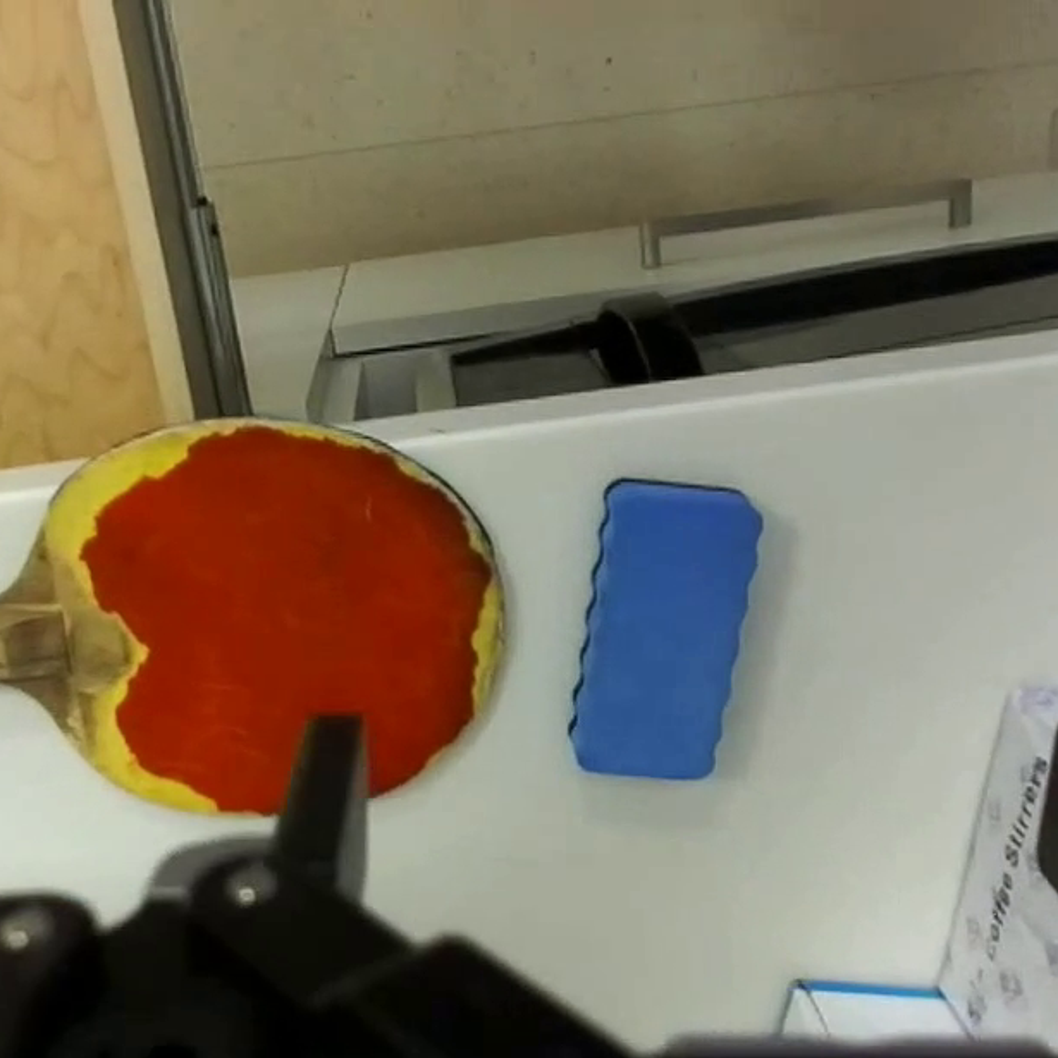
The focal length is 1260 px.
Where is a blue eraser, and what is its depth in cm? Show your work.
Position in the image: (682, 530)
Endpoints: (588, 619), (739, 642)
Apparent span = √((739 − 588)² + (642 − 619)²) = 153 px
Physical span ≈ 5.5 cm
Depth = focal length × physical span ÷ apparent span = 1260 × 5.5 ÷ 153 = 45.3 cm
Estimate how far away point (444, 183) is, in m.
1.20
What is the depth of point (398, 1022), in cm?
8.9
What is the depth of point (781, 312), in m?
0.73
